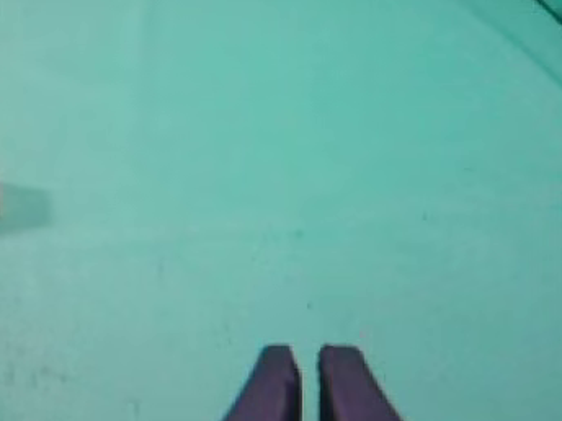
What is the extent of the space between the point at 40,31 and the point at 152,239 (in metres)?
0.21

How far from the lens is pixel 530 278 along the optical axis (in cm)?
28.2

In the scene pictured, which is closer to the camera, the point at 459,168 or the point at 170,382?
the point at 170,382

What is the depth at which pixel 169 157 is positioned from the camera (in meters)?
0.35

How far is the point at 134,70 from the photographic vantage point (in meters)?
0.42

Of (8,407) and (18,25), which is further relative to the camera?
(18,25)

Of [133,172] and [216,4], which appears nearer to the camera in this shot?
[133,172]

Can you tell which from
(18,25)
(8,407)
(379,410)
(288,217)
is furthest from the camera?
(18,25)

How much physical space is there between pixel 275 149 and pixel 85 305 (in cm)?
11.7

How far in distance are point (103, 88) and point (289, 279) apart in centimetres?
17.5

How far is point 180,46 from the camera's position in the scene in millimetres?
442

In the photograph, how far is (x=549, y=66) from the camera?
406 millimetres

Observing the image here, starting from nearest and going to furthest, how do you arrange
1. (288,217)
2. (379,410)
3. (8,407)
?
(379,410) < (8,407) < (288,217)

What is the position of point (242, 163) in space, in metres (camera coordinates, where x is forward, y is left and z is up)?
(0.350, 0.017, 0.020)

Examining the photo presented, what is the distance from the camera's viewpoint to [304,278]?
0.29 meters

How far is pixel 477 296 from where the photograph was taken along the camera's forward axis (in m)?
0.28

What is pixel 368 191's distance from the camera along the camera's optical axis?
32.9 centimetres

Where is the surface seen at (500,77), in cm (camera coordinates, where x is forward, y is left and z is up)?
(39.9, -11.1, 6.7)

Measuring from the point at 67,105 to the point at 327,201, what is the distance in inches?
5.89

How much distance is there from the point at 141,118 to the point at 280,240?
116mm

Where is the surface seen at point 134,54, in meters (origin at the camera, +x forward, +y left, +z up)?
(0.437, 0.080, 0.085)

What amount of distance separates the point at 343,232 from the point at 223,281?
52 mm

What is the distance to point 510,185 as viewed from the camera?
328 millimetres
